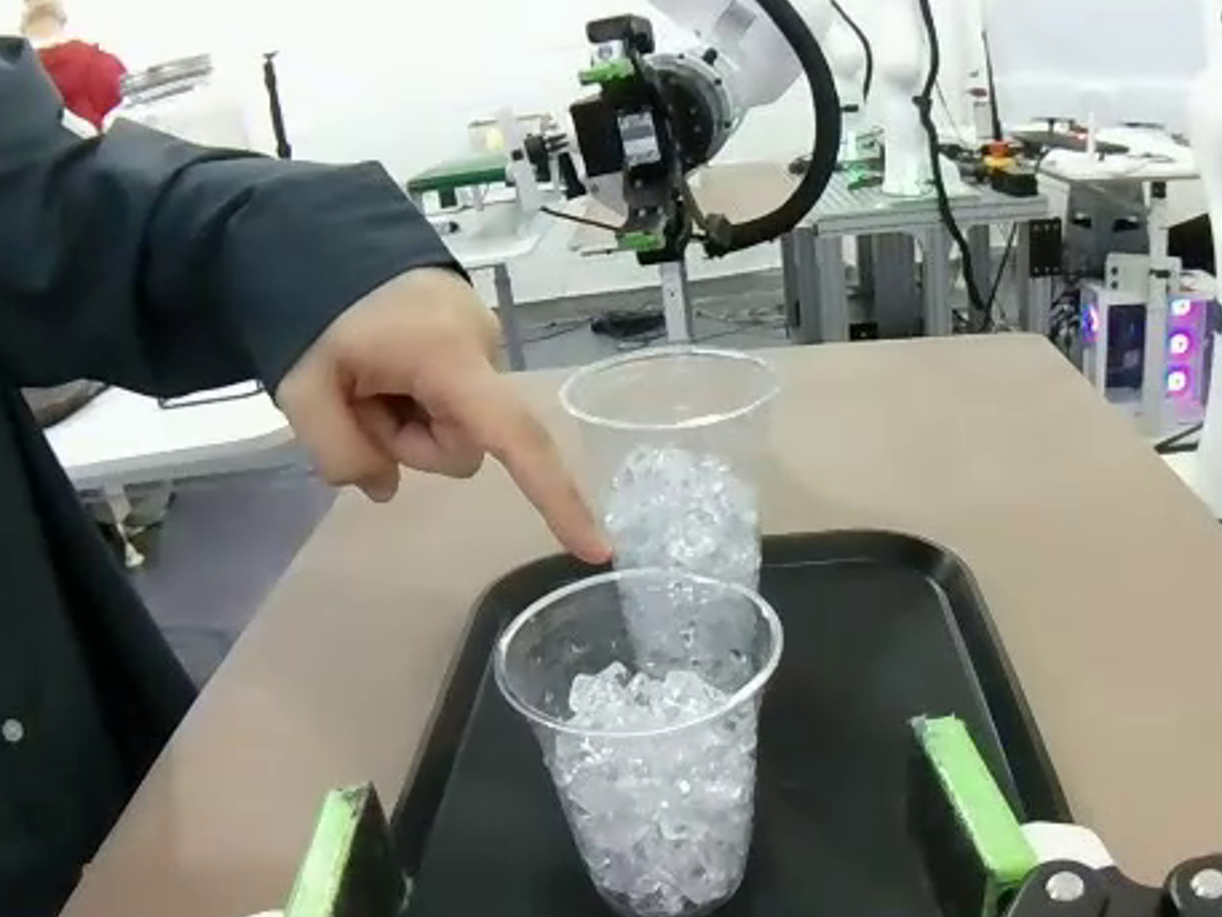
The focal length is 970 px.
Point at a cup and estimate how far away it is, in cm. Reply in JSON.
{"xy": [675, 741], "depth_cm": 27.9}
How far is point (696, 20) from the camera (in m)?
0.663
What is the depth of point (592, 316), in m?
4.020
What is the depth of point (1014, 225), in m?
2.216
